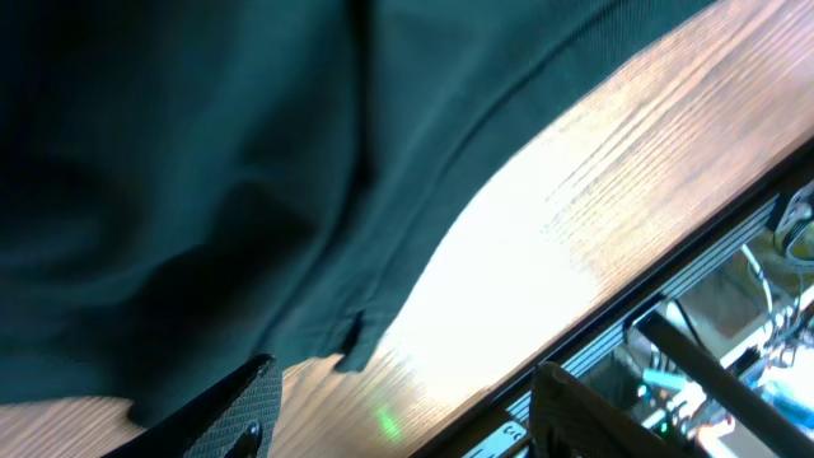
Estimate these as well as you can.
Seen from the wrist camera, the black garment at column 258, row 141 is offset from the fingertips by 2 in left.
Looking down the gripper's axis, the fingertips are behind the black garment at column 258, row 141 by 2 in.
